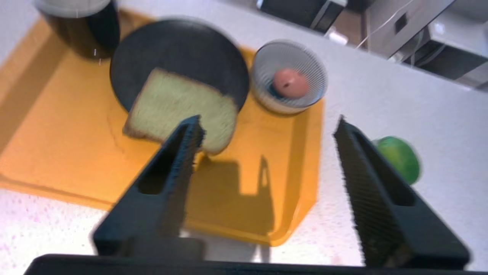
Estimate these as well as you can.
in camera coordinates (x right, y down, z forward), what is the position of the bread? use mm.

(-94, -53, 329)

quick one: x, y, z of the egg from the camera in mm? axes x right, y down, z forward.

(68, -81, 374)

